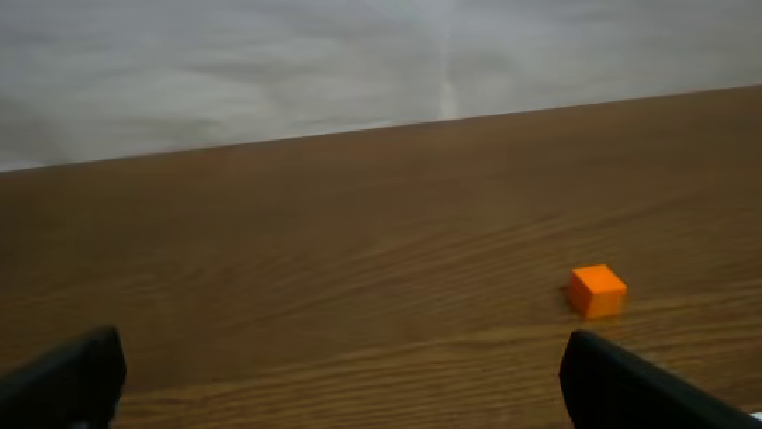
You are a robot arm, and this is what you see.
Operator: The distance from the gripper fingertips to the small orange cube @ column 595, row 289 is what? Use a full sentence.
Robot: The straight-line distance between the gripper tips and the small orange cube @ column 595, row 289 is 288mm.
